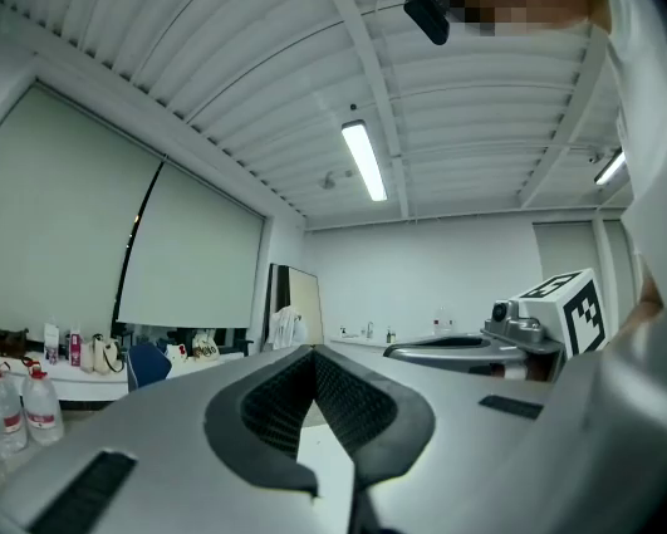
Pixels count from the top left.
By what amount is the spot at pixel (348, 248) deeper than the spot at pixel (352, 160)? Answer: Roughly 1.51 meters.
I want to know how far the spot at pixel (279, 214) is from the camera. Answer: It's roughly 3.23 meters from the lens.
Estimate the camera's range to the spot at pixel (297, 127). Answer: Depth: 1.73 meters.
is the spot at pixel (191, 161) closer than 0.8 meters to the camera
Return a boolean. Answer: false
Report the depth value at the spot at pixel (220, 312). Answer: Looks like 2.36 meters.
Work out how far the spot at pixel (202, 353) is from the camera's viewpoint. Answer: 1.99 meters, roughly.
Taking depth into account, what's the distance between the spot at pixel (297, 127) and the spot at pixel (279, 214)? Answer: The distance is about 1.71 meters.
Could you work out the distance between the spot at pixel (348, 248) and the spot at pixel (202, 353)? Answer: Looks like 3.00 meters.
